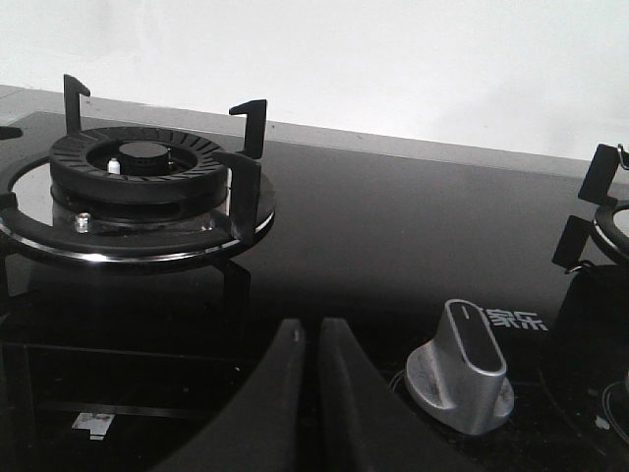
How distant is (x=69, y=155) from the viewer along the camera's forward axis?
11.90 inches

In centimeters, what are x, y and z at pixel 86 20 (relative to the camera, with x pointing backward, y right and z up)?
(-53.3, -24.8, 21.4)

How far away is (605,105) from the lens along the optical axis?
1.924 ft

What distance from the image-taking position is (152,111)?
1.800 feet

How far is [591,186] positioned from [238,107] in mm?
299

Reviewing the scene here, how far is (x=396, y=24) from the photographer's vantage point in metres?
0.541

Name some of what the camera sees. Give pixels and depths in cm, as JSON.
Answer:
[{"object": "silver knob", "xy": [461, 367], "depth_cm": 17.6}]

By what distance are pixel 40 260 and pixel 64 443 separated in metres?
0.122

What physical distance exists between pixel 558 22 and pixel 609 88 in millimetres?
106

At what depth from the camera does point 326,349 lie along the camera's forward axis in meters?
0.096

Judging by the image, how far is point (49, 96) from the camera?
54.7 cm

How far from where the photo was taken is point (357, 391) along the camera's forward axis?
0.266ft

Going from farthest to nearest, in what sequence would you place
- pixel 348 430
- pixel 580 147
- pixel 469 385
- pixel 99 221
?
1. pixel 580 147
2. pixel 99 221
3. pixel 469 385
4. pixel 348 430

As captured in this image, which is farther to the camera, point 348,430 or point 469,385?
point 469,385

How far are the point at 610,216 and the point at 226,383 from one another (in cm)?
34.2

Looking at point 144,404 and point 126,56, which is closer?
point 144,404

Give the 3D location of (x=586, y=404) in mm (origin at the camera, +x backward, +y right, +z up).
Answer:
(-211, 117, -81)

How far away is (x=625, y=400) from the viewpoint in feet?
0.708
